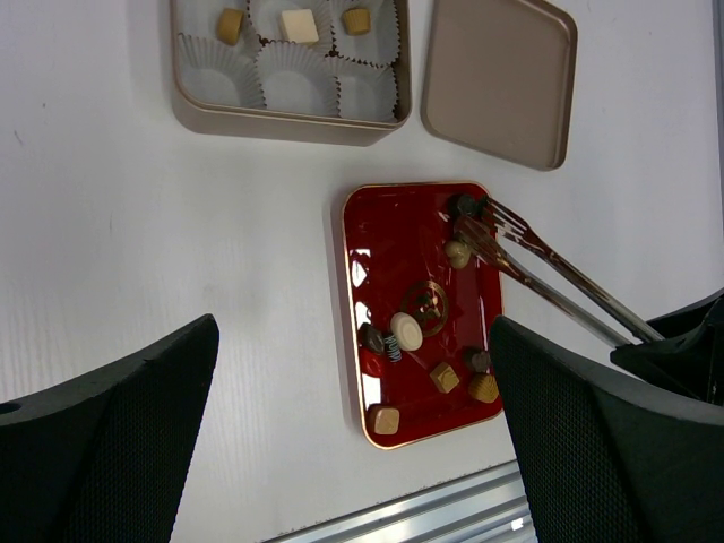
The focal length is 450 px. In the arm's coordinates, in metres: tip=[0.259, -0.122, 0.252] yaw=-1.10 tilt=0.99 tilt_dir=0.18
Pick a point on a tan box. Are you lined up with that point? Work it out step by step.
Tan box: pixel (201, 118)
Going straight down, the gripper lands at: (241, 309)
Error right in the picture ≈ -0.036 m
Error up in the picture ≈ 0.141 m
Picture right, in the arm's axes = (cos(yaw), sin(yaw)) = (cos(-1.10), sin(-1.10)) = (0.454, -0.891)
Picture up, in the arm's axes = (-sin(yaw), cos(yaw)) = (0.891, 0.454)
Move = error right × picture right + error up × picture up = -0.036 × (0.454, -0.891) + 0.141 × (0.891, 0.454) = (0.109, 0.096) m
New position = tip + move = (0.259, -0.122) + (0.109, 0.096) = (0.368, -0.026) m
Length of the move = √(0.109² + 0.096²) = 0.145 m
Lined up (within 0.02 m)? 0.145 ≥ 0.02, so no
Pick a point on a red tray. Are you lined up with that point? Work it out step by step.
Red tray: pixel (398, 225)
Going straight down, the gripper lands at: (241, 309)
Error right in the picture ≈ 0.145 m
Error up in the picture ≈ 0.078 m
Picture right, in the arm's axes = (cos(yaw), sin(yaw)) = (cos(-1.10), sin(-1.10)) = (0.454, -0.891)
Picture up, in the arm's axes = (-sin(yaw), cos(yaw)) = (0.891, 0.454)
Move = error right × picture right + error up × picture up = 0.145 × (0.454, -0.891) + 0.078 × (0.891, 0.454) = (0.135, -0.094) m
New position = tip + move = (0.259, -0.122) + (0.135, -0.094) = (0.394, -0.216) m
Length of the move = √(0.135² + (-0.094)²) = 0.165 m
Lined up (within 0.02 m)? 0.165 ≥ 0.02, so no
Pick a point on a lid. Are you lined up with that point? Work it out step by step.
Lid: pixel (501, 57)
Going straight down, the gripper lands at: (241, 309)
Error right in the picture ≈ 0.269 m
Error up in the picture ≈ 0.268 m
Picture right, in the arm's axes = (cos(yaw), sin(yaw)) = (cos(-1.10), sin(-1.10)) = (0.454, -0.891)
Picture up, in the arm's axes = (-sin(yaw), cos(yaw)) = (0.891, 0.454)
Move = error right × picture right + error up × picture up = 0.269 × (0.454, -0.891) + 0.268 × (0.891, 0.454) = (0.361, -0.118) m
New position = tip + move = (0.259, -0.122) + (0.361, -0.118) = (0.620, -0.240) m
Length of the move = √(0.361² + (-0.118)²) = 0.380 m
Lined up (within 0.02 m)? 0.380 ≥ 0.02, so no
